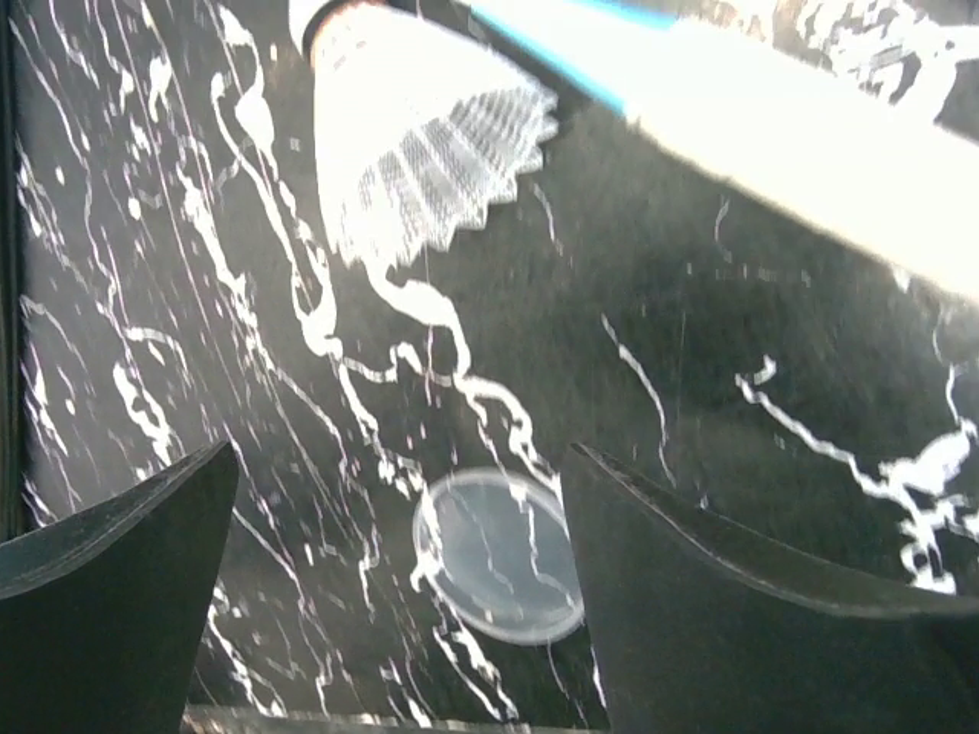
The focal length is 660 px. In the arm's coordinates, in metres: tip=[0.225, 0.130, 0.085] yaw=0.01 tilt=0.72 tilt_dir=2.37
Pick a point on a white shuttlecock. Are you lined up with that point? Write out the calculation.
White shuttlecock: at (464, 130)
Spot straight below the gripper: (522, 363)
Offset right in the picture: about -0.022 m
Offset up in the picture: about 0.068 m
Picture right, in the arm's axes = (cos(yaw), sin(yaw)) = (cos(0.01), sin(0.01)) = (1.000, 0.010)
Picture up, in the arm's axes = (-sin(yaw), cos(yaw)) = (-0.010, 1.000)
Move = offset right * picture right + offset up * picture up = -0.022 * (1.000, 0.010) + 0.068 * (-0.010, 1.000) = (-0.023, 0.068) m
New position = tip + move = (0.225, 0.130) + (-0.023, 0.068) = (0.202, 0.198) m
Distance to move = sqrt((-0.023)^2 + 0.068^2) = 0.072 m
Lined up (within 0.02 m)? 0.072 >= 0.02, so no
